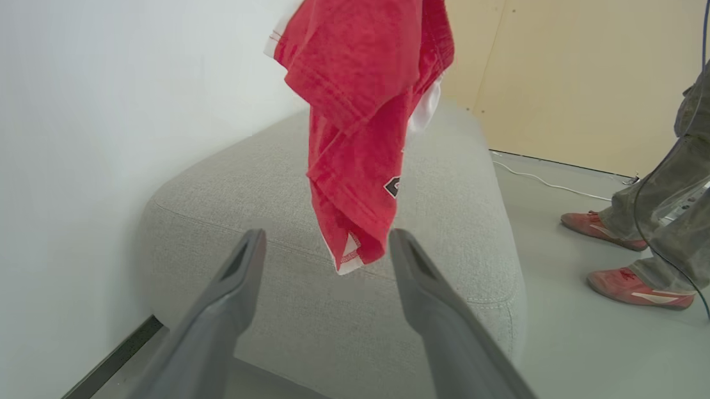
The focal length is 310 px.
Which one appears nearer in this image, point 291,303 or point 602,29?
point 291,303

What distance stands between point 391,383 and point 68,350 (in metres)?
0.47

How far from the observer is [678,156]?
880mm

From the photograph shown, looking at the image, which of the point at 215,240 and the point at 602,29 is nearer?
the point at 215,240

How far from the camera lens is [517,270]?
0.41 m

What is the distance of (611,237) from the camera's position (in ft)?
3.60

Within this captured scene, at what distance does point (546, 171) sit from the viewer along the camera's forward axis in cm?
160.7

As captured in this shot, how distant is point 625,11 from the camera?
4.286 ft

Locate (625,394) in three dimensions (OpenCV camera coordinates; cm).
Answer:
(53.2, 38.3, 62.6)

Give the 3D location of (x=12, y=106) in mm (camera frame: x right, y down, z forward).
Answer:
(-360, -98, 290)

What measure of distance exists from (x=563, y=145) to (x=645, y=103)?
36.6 centimetres

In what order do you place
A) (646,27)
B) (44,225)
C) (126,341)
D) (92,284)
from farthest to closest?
(646,27) > (126,341) > (92,284) > (44,225)

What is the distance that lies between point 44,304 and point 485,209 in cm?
62.6

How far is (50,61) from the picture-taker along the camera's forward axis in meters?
0.31

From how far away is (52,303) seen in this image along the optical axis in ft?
1.27

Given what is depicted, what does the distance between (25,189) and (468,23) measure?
1643mm

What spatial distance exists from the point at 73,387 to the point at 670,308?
1.34 meters

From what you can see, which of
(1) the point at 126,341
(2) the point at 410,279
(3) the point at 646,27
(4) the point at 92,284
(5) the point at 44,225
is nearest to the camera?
(2) the point at 410,279

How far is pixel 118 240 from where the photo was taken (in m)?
0.46

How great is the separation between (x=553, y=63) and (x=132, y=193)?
5.602 feet

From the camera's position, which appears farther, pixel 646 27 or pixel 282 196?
pixel 646 27

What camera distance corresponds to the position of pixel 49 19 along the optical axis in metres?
0.30

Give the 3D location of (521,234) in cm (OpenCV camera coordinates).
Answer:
(56.7, 11.9, 110.8)
